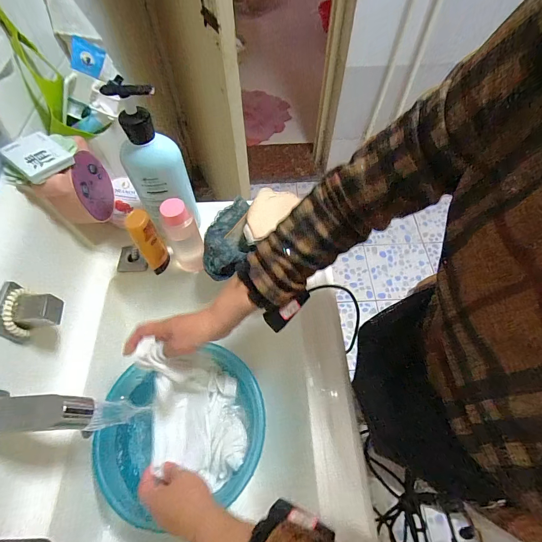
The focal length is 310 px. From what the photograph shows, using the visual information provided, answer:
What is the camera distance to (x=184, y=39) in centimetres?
102.3

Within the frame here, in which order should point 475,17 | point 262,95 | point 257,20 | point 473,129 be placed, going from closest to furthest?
point 473,129, point 475,17, point 262,95, point 257,20

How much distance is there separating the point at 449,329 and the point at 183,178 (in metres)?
0.415

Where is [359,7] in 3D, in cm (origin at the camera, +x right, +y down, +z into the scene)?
(32.0, -95.7, 112.7)

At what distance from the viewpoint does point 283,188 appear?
1.697 m

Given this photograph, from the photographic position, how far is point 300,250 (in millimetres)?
355

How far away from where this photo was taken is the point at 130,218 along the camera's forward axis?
456mm

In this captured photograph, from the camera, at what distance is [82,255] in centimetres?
54.3

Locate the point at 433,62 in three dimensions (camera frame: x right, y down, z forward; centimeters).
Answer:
(64.3, -82.3, 122.6)

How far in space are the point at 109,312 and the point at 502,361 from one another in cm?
57.5

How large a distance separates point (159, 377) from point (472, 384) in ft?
1.202

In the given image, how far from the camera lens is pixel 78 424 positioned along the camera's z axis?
0.334 m

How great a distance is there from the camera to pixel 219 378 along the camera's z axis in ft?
1.772

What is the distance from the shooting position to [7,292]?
15.01 inches

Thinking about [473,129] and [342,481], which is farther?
[342,481]

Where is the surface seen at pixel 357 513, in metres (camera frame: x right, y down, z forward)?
(0.114, 0.320, 0.410)

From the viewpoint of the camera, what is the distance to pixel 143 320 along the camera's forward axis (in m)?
0.589

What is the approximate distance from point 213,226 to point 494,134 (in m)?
0.417

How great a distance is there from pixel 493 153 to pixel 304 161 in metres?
1.543

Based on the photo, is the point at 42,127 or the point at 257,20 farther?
the point at 257,20

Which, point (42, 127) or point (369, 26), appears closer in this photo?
point (42, 127)

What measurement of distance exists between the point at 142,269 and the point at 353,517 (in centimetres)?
50.4

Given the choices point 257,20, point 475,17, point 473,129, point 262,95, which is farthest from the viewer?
point 257,20
